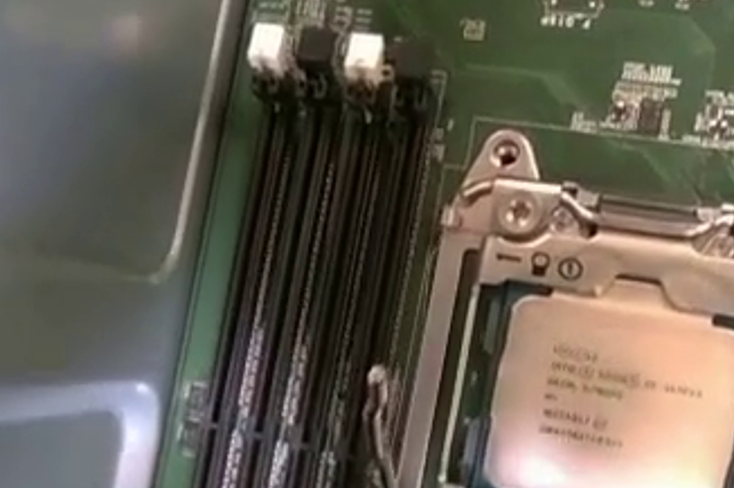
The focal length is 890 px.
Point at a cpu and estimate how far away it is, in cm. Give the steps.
Location: (622, 399)
Edges: (493, 384), (732, 441)
Apparent size = √((732 - 493)² + (441 - 384)²) = 246 px
Actual size ≈ 4.3 cm
Depth = focal length · actual size / apparent size = 890 · 4.3 / 246 = 15.6 cm
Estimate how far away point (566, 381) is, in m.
0.17
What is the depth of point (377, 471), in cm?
18.2
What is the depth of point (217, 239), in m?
0.20
